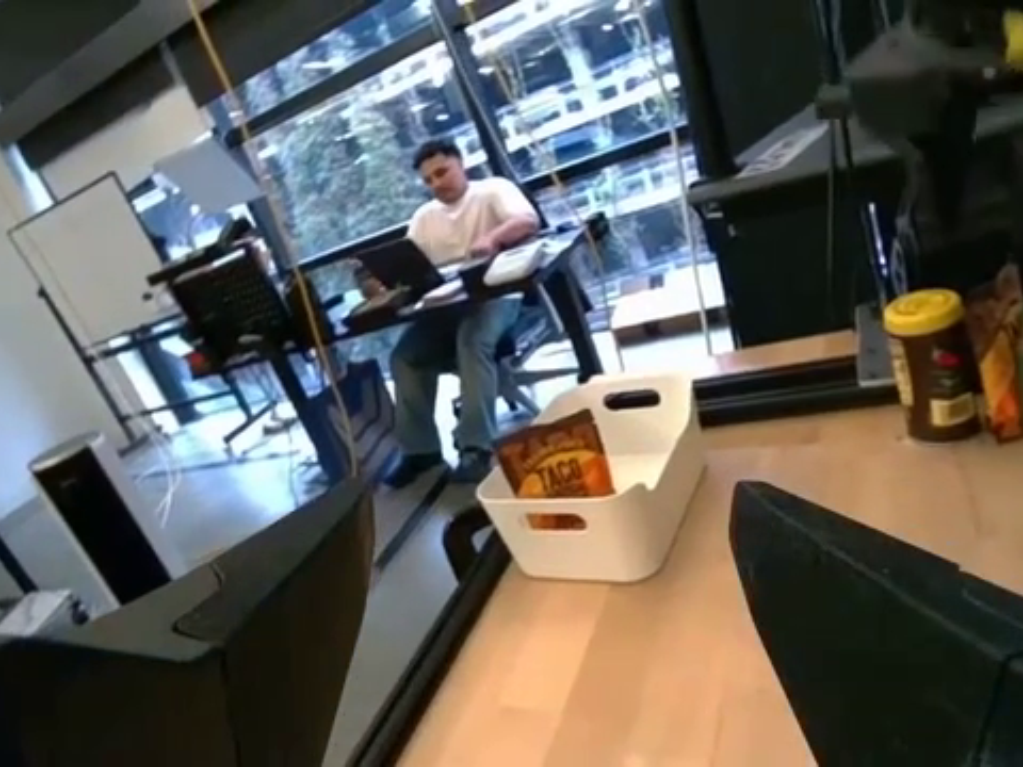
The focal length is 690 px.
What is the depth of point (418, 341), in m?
2.57
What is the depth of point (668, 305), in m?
3.36
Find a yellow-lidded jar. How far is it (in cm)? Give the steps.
Position in the image: (930, 348)
Edge pixels: (919, 290), (945, 439)
Apparent span = √((945 - 919)² + (439 - 290)²) = 151 px
Real span ≈ 11.4 cm
Distance from the camera = focal length × real span / apparent span = 690 × 11.4 / 151 = 52.1 cm
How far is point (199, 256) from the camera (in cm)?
246.4
